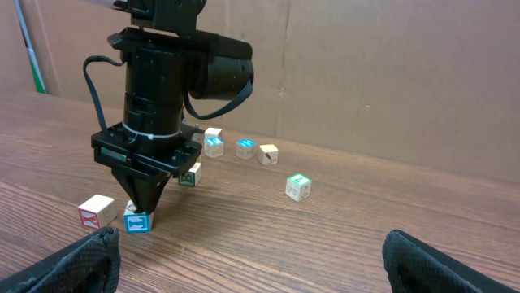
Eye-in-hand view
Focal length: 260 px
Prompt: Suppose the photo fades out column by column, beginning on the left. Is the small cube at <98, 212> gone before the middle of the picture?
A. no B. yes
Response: B

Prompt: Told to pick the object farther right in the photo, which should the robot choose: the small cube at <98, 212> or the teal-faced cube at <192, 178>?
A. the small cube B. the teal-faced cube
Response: B

